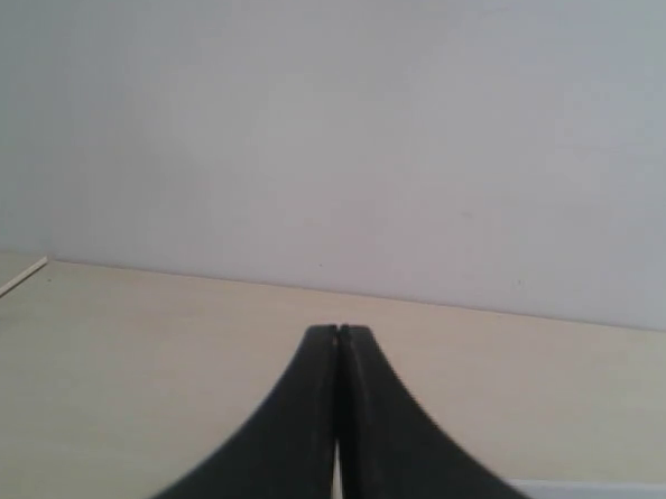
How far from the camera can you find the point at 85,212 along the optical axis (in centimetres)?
71.2

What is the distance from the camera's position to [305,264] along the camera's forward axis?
724mm

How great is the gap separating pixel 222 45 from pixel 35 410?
1.320 feet

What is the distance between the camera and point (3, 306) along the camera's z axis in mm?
637

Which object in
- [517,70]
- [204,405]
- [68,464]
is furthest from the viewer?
[517,70]

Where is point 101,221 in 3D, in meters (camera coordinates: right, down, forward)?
(-0.298, -0.037, 0.716)

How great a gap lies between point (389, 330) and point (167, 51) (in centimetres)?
40.6

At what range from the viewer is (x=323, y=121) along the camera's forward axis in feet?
2.081

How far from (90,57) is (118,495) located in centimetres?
46.0

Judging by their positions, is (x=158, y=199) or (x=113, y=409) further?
(x=158, y=199)

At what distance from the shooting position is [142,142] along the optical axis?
66.1 centimetres

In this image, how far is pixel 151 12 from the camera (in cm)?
59.3

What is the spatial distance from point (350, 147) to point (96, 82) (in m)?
0.300

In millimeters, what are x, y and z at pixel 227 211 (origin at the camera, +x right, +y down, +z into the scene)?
(-134, -48, 695)

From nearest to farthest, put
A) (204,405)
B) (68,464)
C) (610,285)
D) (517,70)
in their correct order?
(68,464) → (204,405) → (517,70) → (610,285)

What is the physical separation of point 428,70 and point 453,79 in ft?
0.097

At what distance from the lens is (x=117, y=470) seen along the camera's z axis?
43.0 centimetres

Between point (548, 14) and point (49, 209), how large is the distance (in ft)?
2.089

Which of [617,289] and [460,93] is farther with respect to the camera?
[617,289]

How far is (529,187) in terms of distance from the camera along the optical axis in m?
0.658

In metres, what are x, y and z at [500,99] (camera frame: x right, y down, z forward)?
(0.188, -0.169, 0.613)

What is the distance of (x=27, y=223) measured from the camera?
72.8 centimetres

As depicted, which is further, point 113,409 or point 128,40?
point 128,40
